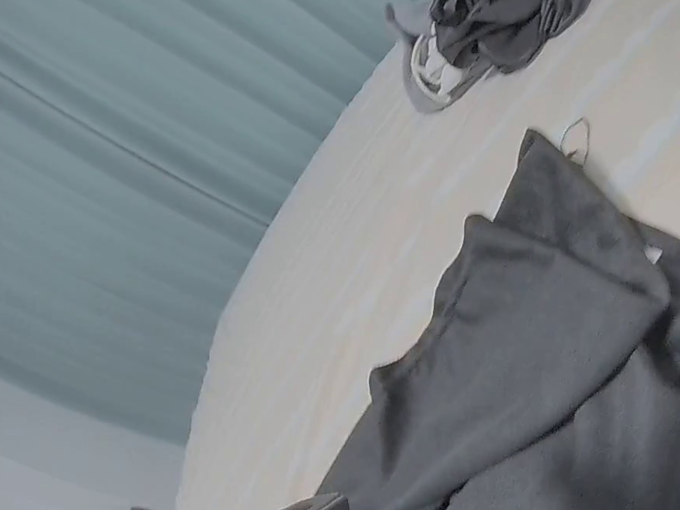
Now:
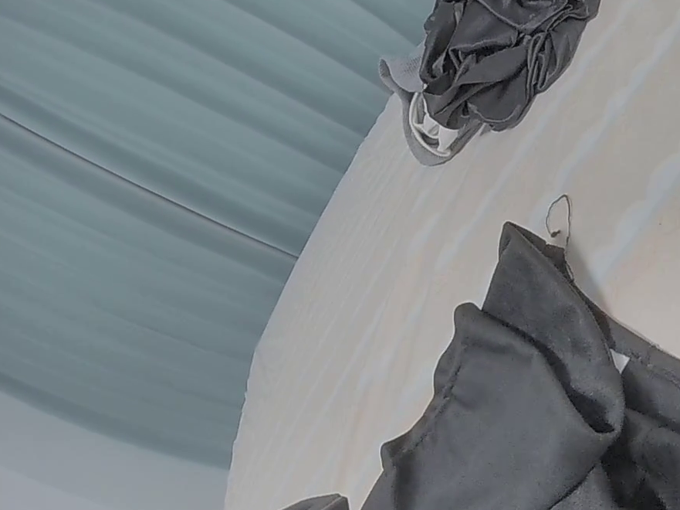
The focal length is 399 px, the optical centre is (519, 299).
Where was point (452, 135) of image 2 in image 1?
[456, 78]
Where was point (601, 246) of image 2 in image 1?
[624, 159]
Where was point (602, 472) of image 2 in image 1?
[645, 352]
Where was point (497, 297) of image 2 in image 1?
[514, 203]
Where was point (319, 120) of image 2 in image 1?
[304, 86]
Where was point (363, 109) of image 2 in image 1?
[350, 78]
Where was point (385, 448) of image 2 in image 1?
[375, 374]
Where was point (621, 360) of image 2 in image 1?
[654, 253]
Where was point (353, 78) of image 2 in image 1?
[344, 46]
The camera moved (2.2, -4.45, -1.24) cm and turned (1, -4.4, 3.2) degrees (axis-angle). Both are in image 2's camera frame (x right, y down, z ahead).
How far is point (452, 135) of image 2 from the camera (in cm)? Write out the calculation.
Match in image 1: (456, 78)
Lens distortion: too large to triangulate
Depth ≈ 40.8 cm
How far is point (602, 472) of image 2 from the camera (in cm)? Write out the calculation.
Match in image 1: (645, 352)
Lens distortion: too large to triangulate
Depth ≈ 14.1 cm
